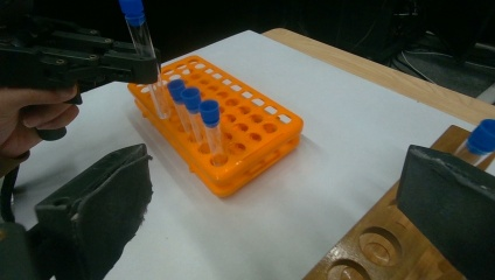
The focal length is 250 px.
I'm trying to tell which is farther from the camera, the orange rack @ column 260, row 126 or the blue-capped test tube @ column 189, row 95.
The orange rack
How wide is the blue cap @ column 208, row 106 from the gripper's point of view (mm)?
15 mm
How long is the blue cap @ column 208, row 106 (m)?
0.022 m
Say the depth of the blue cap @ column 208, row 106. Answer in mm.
208 mm
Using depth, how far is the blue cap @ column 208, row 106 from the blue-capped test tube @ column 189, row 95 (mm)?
22 mm
